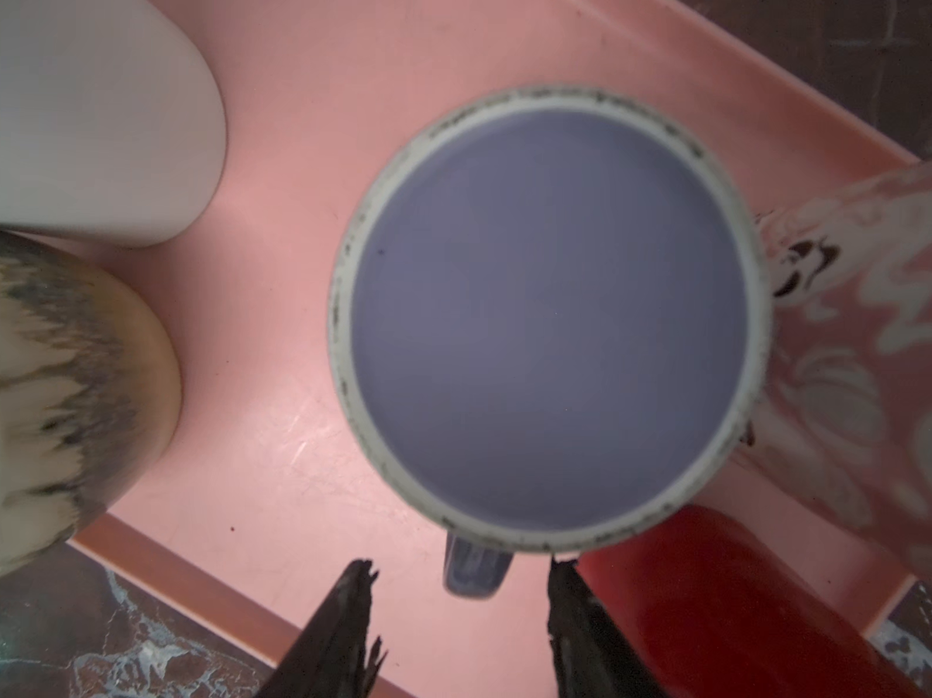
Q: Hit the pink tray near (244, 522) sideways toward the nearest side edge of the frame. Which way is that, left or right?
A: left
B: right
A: A: left
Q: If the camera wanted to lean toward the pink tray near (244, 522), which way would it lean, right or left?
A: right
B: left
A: B: left
